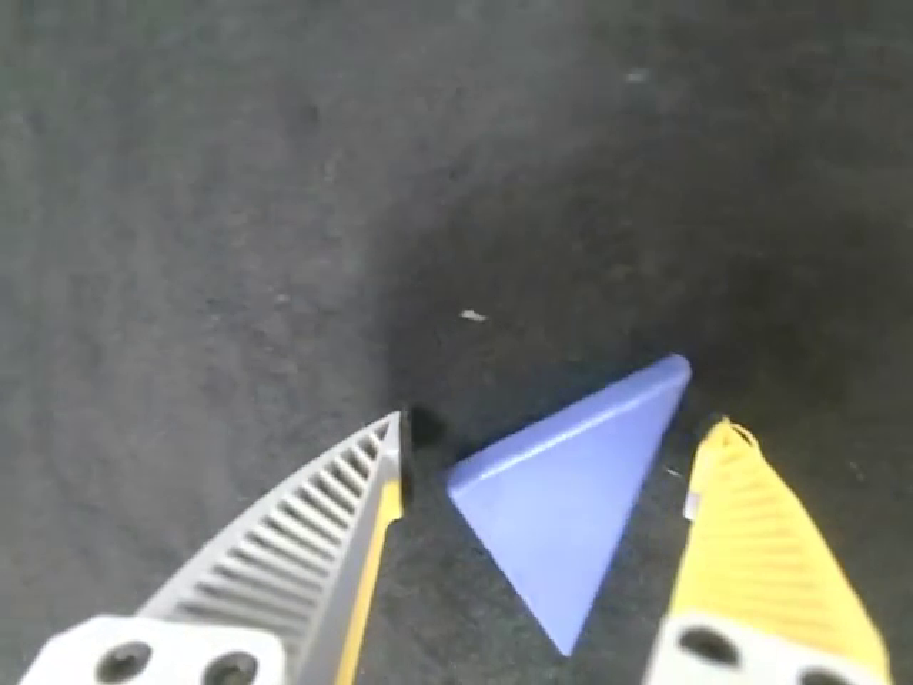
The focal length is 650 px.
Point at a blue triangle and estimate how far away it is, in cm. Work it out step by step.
Pixel: (562, 501)
Endpoints: (487, 448), (631, 510)
Size in pixels = √((631 − 487)² + (510 − 448)²) = 157 px
Real size ≈ 2.9 cm
Depth = focal length × real size / size in pixels = 650 × 2.9 / 157 = 12.0 cm
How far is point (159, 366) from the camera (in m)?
0.116
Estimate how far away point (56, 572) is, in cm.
13.4
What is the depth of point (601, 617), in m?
0.135
